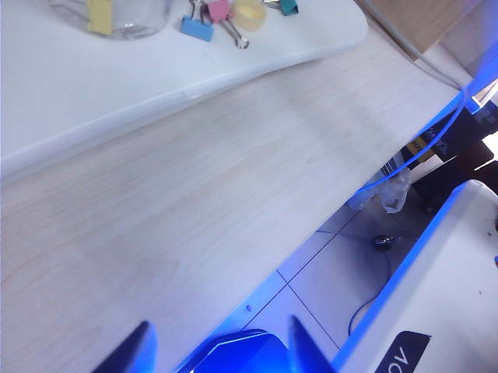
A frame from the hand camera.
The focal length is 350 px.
In the end effector frame, what up/down move lines me up with the pink clip at pixel column 216, row 13, in mm? A rough figure will do. Spell it out.
Up by sixty-two millimetres.
sideways offset the yellow clip at pixel column 97, row 26 vs gripper
(in mm) A rough figure will do. Spell it out.
Left by one hundred six millimetres.
Is the gripper currently to the right of the pink clip at pixel column 216, row 13, so that it must move left? Answer yes or no.
Yes.
Tell me the along-axis distance from the gripper's tips to the yellow clip at pixel column 97, row 26. (in mm) A rough figure will do. Spell it out.
Two hundred fourteen millimetres.
If we only count the gripper's forward direction, how far is the pink clip at pixel column 216, row 13 from the fingertips, in mm? A rough figure will do. Spell it out.
Two hundred eighty-five millimetres.
